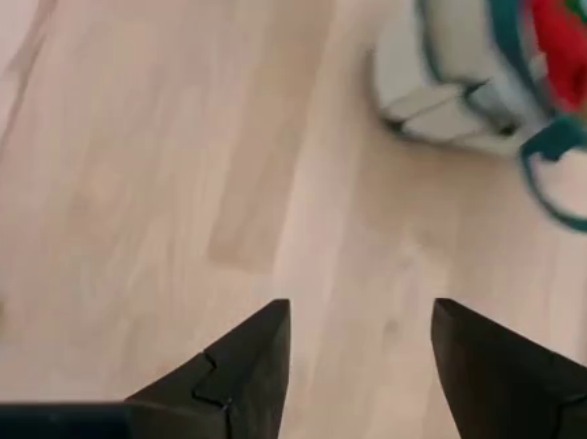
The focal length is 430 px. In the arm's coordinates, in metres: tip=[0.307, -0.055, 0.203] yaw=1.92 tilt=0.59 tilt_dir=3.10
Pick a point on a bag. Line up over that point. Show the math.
Bag: at (462, 88)
Going straight down, the gripper lands at: (261, 318)
Offset right in the image ≈ 0.101 m
Offset up in the image ≈ 0.130 m
Image right, in the arm's axes = (cos(yaw), sin(yaw)) = (cos(1.92), sin(1.92)) = (-0.342, 0.940)
Image up, in the arm's axes = (-sin(yaw), cos(yaw)) = (-0.940, -0.342)
Move = offset right × image right + offset up × image up = 0.101 × (-0.342, 0.940) + 0.130 × (-0.940, -0.342) = (-0.157, 0.050) m
Goal = tip + move = (0.307, -0.055) + (-0.157, 0.050) = (0.150, -0.005) m
Distance to move = √((-0.157)² + 0.050²) = 0.165 m
Already lined up (within 0.02 m)? 0.165 ≥ 0.02, so no
